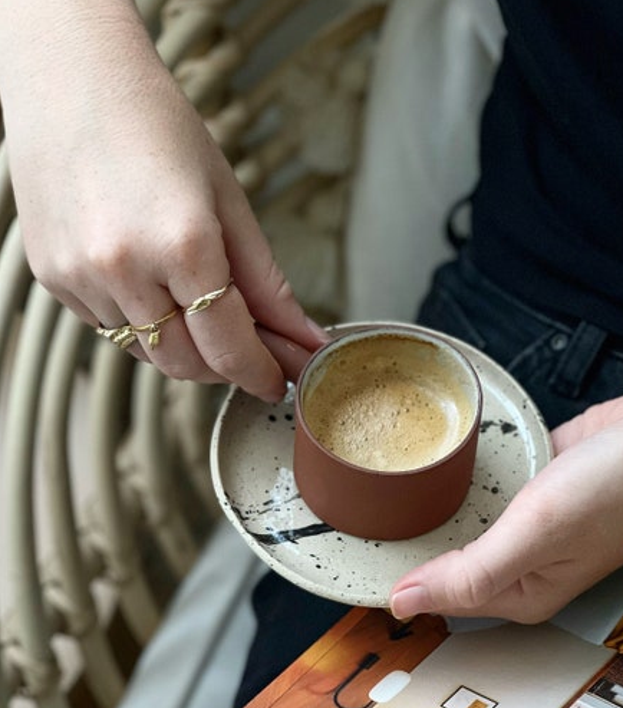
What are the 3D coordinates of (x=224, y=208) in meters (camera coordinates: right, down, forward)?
(-0.04, -0.07, 0.58)

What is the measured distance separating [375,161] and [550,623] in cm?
49

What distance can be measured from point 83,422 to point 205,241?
0.58 metres

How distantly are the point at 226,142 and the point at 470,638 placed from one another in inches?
18.6

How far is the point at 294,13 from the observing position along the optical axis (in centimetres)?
132

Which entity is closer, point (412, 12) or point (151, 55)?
point (151, 55)

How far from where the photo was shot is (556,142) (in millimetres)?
755

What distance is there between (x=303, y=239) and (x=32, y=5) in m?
0.48

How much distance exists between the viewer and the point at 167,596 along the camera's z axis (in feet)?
4.17

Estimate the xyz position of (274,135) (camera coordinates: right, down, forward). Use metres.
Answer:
(-0.03, -0.20, 1.01)

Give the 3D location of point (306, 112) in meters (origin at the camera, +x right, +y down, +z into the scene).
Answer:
(0.00, -0.21, 0.99)

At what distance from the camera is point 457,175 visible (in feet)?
3.18

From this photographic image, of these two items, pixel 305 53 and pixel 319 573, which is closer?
pixel 319 573

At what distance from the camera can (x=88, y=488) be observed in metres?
1.04

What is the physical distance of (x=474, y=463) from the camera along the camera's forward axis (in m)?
0.62

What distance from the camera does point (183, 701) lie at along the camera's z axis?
0.82 meters

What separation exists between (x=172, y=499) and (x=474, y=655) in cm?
46

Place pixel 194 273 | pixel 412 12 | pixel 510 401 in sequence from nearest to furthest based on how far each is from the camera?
1. pixel 194 273
2. pixel 510 401
3. pixel 412 12

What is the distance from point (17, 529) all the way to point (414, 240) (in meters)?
0.43

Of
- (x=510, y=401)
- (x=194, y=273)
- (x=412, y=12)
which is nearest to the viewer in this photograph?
(x=194, y=273)

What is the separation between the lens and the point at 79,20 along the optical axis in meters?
0.59

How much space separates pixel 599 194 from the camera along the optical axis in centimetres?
73

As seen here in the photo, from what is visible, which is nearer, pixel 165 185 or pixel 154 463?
pixel 165 185
